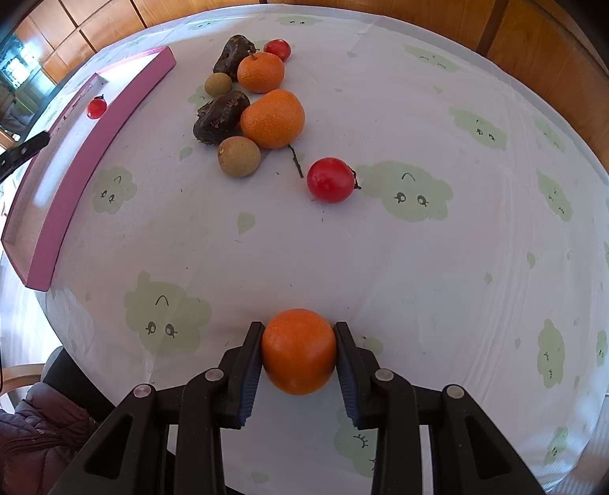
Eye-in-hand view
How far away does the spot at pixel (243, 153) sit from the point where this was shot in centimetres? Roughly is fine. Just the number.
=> 13
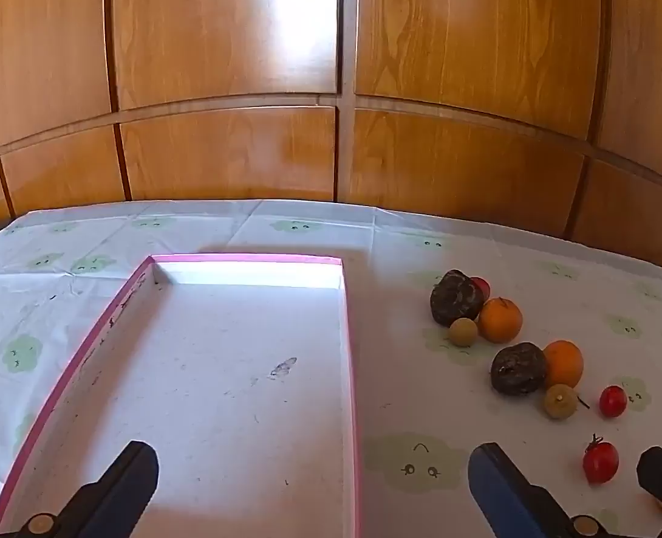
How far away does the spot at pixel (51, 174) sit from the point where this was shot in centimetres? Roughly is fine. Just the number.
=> 59
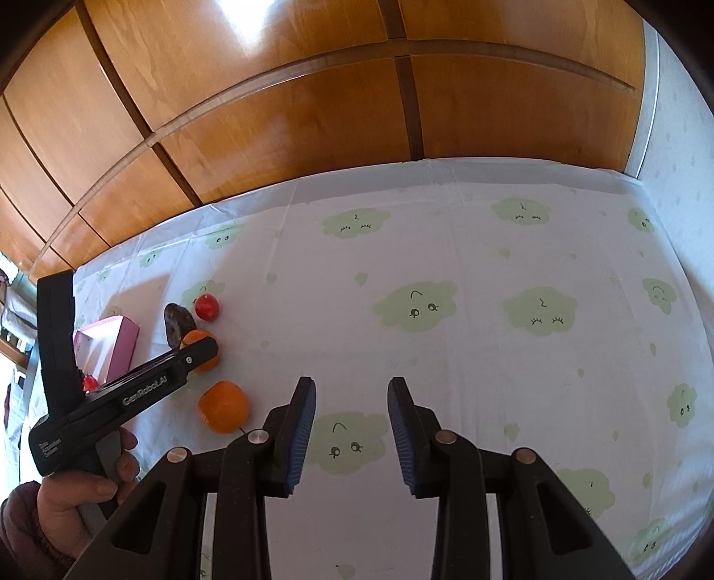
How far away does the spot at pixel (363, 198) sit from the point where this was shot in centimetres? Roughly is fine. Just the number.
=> 30
